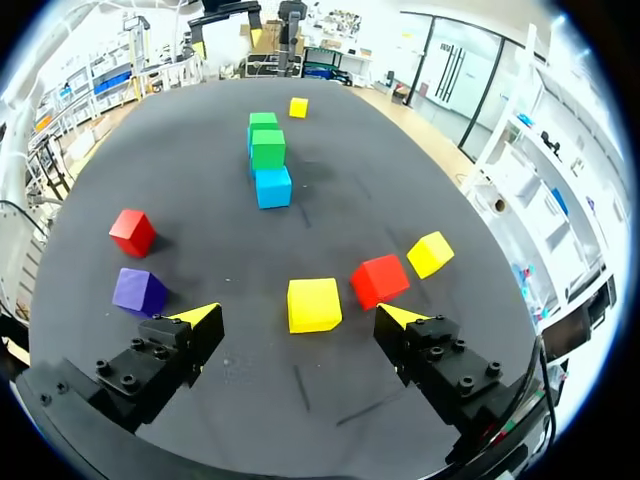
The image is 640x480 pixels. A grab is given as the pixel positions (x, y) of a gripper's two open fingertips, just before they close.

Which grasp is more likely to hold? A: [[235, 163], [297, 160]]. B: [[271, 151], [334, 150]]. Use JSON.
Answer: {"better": "A", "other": "finger_hits_object"}

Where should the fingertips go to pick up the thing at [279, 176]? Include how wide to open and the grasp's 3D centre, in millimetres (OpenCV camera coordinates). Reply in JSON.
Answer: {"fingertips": [[241, 172], [296, 166]], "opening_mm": 55, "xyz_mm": [-36, -62, 197]}

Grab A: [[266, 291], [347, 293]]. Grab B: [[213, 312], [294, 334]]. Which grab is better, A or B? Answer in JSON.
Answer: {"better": "A", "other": "finger_hits_object"}

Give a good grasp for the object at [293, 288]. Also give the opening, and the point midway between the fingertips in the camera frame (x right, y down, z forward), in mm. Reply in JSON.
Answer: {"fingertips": [[273, 313], [344, 307]], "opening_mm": 53, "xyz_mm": [3, 56, 144]}

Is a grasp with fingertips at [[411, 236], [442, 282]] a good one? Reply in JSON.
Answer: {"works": true}

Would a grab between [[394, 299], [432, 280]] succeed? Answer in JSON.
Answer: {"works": false, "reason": "finger_hits_object"}

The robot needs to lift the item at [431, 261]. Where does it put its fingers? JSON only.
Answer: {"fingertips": [[421, 229], [429, 297]]}

